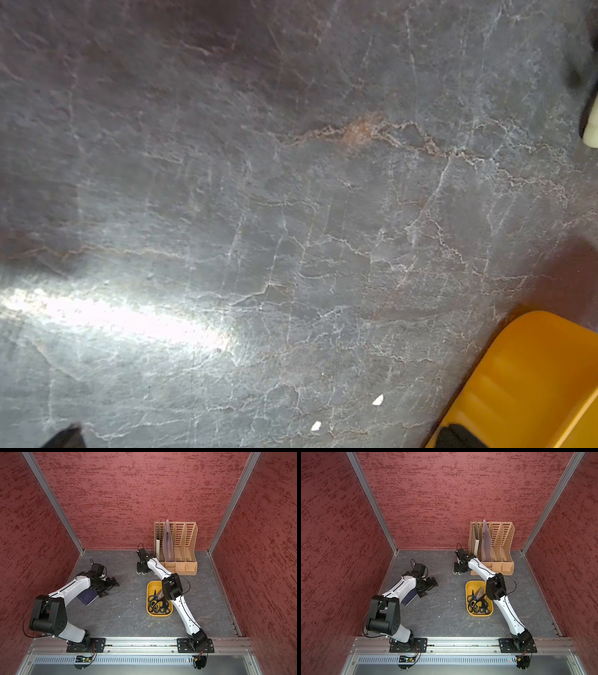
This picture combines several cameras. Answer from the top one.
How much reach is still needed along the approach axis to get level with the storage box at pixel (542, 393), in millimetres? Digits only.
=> 102
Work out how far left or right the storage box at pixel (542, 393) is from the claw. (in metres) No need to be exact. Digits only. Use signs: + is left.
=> -0.18
